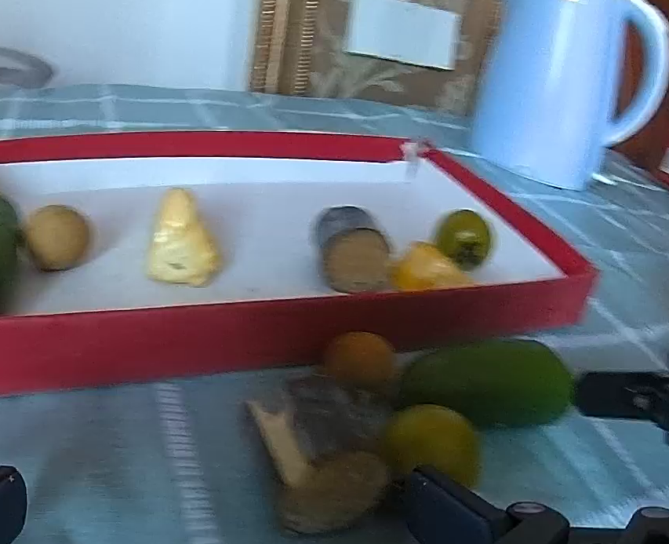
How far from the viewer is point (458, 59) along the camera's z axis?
0.855m

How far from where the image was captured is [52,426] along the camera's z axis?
0.557 ft

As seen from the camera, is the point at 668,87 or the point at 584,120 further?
the point at 668,87

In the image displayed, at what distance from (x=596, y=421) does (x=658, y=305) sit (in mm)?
187

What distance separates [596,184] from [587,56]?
6.55 inches

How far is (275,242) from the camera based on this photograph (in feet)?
1.026

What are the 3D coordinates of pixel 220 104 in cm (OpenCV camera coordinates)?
(-11.4, -17.8, 59.2)

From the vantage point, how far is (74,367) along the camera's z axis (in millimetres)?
179

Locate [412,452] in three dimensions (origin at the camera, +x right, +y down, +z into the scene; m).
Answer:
(0.024, 0.051, 0.165)

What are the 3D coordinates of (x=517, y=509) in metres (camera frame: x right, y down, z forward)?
(0.035, 0.042, 0.099)

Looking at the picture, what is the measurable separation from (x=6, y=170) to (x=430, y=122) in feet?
1.710

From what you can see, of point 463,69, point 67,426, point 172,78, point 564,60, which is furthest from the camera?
point 463,69

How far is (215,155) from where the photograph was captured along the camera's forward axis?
1.204 ft

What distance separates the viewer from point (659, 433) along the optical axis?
24.5 centimetres

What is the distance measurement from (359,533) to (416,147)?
326 millimetres

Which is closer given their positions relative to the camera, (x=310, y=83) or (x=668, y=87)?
(x=310, y=83)

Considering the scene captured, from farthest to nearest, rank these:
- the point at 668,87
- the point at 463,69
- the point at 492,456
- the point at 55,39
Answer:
the point at 668,87
the point at 463,69
the point at 55,39
the point at 492,456

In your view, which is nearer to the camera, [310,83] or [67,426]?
[67,426]

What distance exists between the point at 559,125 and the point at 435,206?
263 millimetres

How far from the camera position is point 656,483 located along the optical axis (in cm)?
21.4

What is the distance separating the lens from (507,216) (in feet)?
1.199

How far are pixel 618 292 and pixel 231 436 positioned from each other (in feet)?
1.013

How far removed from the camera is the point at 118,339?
18.1 centimetres
